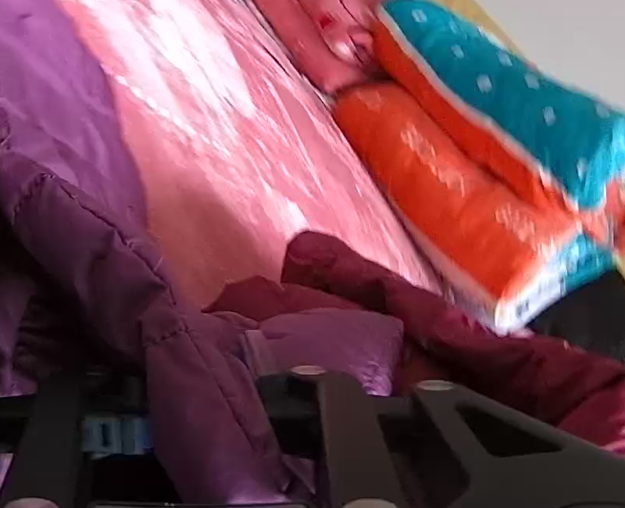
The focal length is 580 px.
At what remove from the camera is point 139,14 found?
45.4cm

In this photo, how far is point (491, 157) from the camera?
1.05 metres

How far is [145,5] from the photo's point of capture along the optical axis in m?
0.49

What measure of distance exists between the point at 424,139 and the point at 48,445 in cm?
112.5

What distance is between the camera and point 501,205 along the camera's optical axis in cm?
103.6

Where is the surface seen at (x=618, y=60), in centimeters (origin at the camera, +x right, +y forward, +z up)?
(95.0, 152.6, 55.6)

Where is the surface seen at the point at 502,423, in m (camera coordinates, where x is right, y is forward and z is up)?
(0.030, 0.084, -0.026)

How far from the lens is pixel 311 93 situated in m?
1.19

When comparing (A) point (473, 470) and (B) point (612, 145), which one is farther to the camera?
(B) point (612, 145)

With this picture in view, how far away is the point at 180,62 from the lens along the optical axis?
1.573 ft

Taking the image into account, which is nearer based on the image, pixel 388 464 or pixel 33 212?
pixel 388 464

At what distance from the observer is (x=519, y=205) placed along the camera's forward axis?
1.03 m

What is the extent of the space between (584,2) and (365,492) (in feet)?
6.32

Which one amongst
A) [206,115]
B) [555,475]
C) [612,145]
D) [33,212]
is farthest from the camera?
[612,145]

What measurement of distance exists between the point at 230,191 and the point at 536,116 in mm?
757

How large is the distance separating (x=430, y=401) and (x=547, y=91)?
3.415ft

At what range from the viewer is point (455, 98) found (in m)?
1.09

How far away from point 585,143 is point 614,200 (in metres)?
0.23

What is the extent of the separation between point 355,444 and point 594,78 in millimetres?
1789

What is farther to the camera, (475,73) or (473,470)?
(475,73)

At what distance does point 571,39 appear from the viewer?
5.224 ft

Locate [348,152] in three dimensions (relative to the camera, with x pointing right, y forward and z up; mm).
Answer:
(72, 1118, 194)

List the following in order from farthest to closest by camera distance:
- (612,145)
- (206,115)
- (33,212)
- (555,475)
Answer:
(612,145)
(206,115)
(33,212)
(555,475)
